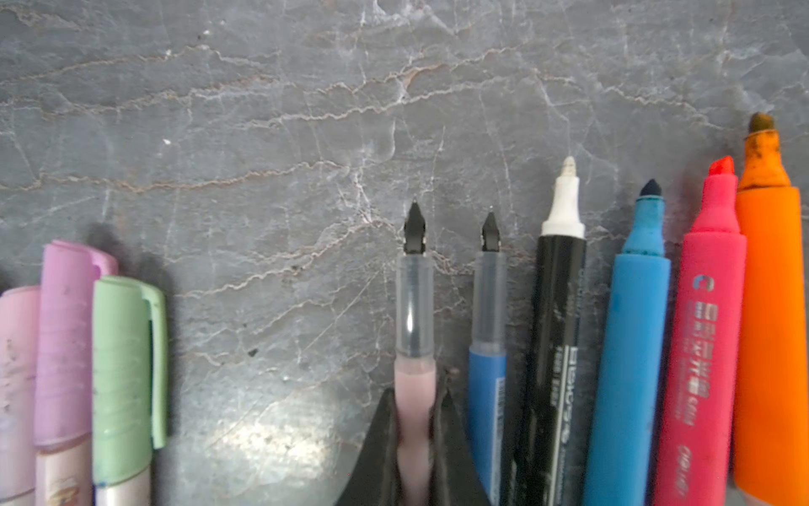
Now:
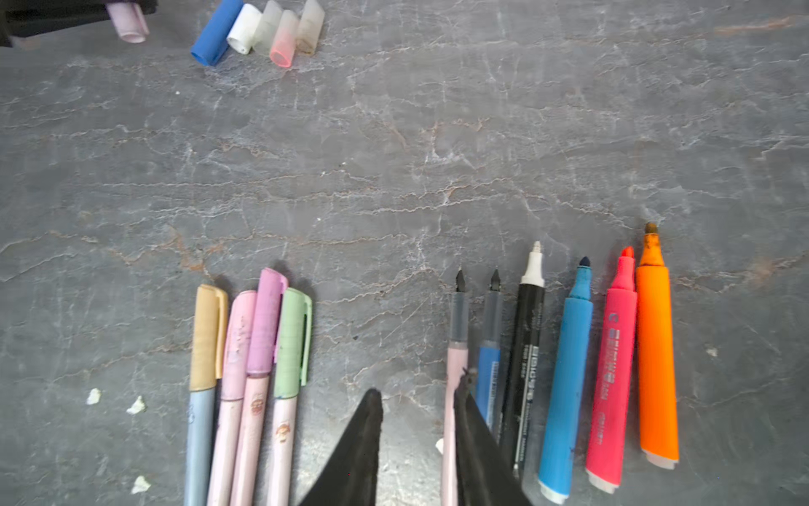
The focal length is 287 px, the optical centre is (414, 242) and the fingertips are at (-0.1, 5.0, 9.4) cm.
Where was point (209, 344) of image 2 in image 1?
out of view
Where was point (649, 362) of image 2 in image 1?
[762, 354]
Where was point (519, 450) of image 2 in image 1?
out of view
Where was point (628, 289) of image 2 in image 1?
[729, 230]
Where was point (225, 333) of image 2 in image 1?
out of view
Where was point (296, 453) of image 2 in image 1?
out of view
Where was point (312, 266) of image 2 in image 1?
[161, 231]
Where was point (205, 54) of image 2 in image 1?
out of view
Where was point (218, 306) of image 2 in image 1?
out of view
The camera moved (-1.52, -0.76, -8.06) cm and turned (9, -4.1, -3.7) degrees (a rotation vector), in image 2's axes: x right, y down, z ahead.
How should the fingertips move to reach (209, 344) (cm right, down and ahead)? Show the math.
In image 1: out of view, so can't triangulate
Depth ~ 17.0 cm
Right of the camera ~ -12.2 cm
Down from the camera ~ 5.6 cm
Offset = (right, down, depth) - fingertips = (-12.2, 5.6, 17.0) - (-0.1, 5.0, 9.4) = (-12.1, 0.6, 7.6) cm
Is that point where the fingertips would close? no
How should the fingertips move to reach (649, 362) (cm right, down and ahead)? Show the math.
In image 1: (762, 354)
Lens distortion: small
Without the rotation = (762, 354) rotated by (-9, 4.1, 3.7) degrees = (843, 454)
Shift in x = 843 - 649 = 194 px
Pixels from centre = 843 - 414 = 429 px
Depth = (focal length * move right - pixels from centre * move ahead) / shift = (287 * (-1.52) - 429 * (-8.06)) / 194 = (-436.24 - (-3457.74)) / 194 = 3021.5 / 194 = 15.6 cm
Right of the camera ~ 12.8 cm
Down from the camera ~ 6.1 cm
Offset = (right, down, depth) - fingertips = (12.8, 6.1, 15.6) - (-0.1, 5.0, 9.4) = (12.9, 1.1, 6.2) cm
Is that point where the fingertips would close? no
